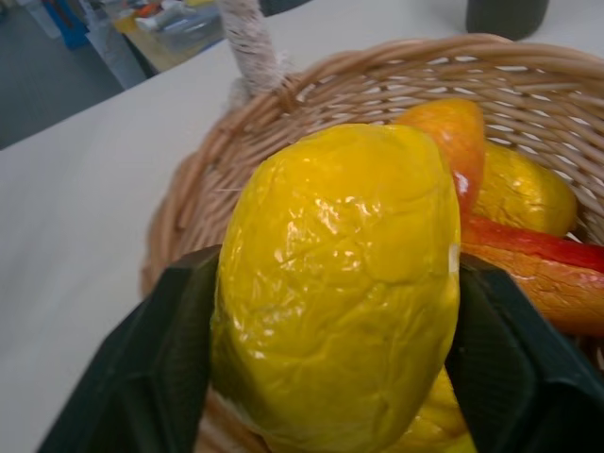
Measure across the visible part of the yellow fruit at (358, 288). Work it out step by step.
Physical span ≈ 4.9 cm
Edges: (215, 288), (459, 288)
Span in the image = 459 - 215 = 244 px
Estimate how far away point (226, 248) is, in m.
0.078
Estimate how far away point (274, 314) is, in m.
0.069
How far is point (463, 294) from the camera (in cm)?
7.6
